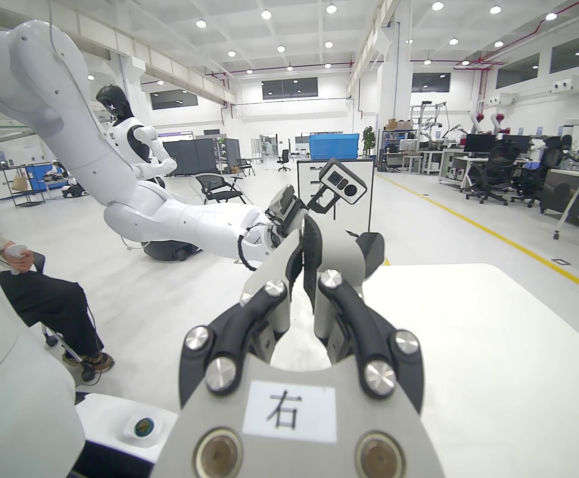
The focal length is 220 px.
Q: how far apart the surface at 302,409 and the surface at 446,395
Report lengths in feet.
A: 1.2 feet
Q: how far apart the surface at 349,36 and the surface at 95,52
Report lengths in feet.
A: 17.8 feet
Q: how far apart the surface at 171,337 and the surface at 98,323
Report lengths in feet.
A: 2.2 feet
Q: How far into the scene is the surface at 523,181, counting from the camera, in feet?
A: 11.1 feet
